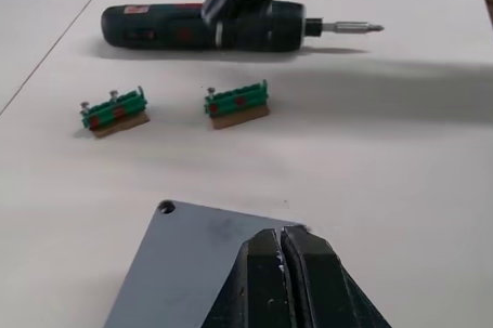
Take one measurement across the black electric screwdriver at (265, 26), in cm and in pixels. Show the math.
Real size ≈ 24.0 cm
Edge pixels: (102, 26), (380, 26)
Size in the image = 380 - 102 = 278 px
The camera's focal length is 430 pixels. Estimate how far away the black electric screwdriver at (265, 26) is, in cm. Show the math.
Depth = focal length × real size / size in the image = 430 × 24.0 / 278 = 37.1 cm
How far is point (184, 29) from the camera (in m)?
0.350
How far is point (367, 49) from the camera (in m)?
0.365
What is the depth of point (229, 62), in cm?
36.2
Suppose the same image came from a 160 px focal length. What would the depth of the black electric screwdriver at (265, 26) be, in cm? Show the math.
Depth = focal length × real size / size in the image = 160 × 24.0 / 278 = 13.8 cm
